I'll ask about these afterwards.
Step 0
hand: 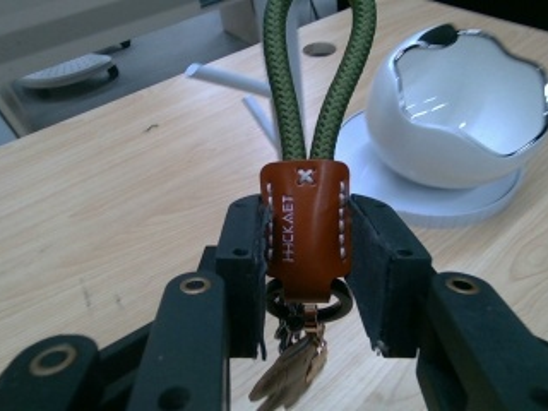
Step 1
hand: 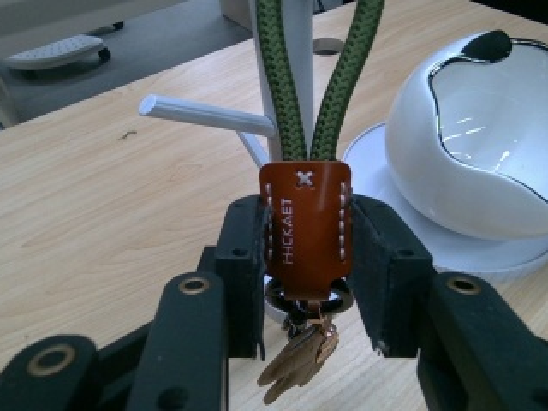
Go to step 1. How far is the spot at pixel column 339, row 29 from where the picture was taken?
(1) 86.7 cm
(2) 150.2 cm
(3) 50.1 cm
(3)
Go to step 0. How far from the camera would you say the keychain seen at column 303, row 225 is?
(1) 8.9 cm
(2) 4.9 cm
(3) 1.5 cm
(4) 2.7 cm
(1)
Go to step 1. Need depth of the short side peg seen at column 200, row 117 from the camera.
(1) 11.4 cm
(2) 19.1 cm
(1)
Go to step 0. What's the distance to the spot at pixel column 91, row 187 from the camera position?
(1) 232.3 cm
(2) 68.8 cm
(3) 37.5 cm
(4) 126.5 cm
(3)
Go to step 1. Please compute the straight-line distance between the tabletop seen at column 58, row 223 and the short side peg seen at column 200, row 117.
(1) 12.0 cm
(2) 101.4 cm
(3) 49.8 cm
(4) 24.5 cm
(4)
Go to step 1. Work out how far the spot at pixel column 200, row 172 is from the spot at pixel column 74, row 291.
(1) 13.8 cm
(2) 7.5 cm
(1)
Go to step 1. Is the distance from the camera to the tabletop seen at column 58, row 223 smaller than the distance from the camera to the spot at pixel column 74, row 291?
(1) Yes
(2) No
(2)
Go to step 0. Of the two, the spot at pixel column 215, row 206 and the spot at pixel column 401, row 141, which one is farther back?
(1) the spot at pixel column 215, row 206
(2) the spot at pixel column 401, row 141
(1)
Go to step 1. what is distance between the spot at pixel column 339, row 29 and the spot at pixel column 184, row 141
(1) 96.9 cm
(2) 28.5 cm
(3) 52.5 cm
(2)
